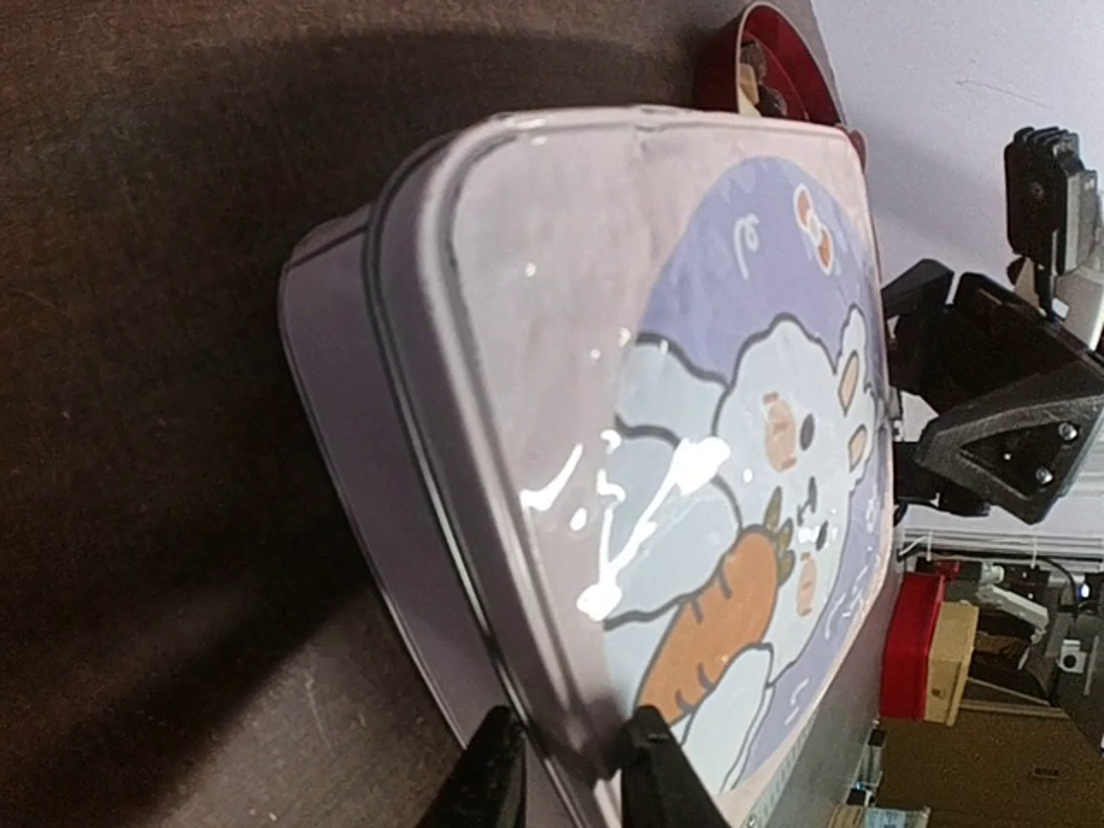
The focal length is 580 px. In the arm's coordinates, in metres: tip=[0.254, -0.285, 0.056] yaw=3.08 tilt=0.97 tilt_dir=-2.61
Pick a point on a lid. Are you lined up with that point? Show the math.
Lid: pixel (633, 332)
Spot straight below the gripper: (406, 663)
Gap right in the picture ≈ -0.004 m
Gap up in the picture ≈ 0.067 m
Picture right, in the arm's axes = (cos(yaw), sin(yaw)) = (cos(3.08), sin(3.08)) = (-0.998, 0.062)
Picture up, in the arm's axes = (-sin(yaw), cos(yaw)) = (-0.062, -0.998)
Move = gap right * picture right + gap up * picture up = -0.004 * (-0.998, 0.062) + 0.067 * (-0.062, -0.998) = (0.000, -0.067) m
New position = tip + move = (0.254, -0.285) + (0.000, -0.067) = (0.254, -0.352) m
Length of the move = sqrt(0.000^2 + (-0.067)^2) = 0.067 m
Lined up (within 0.02 m)? 0.067 >= 0.02, so no
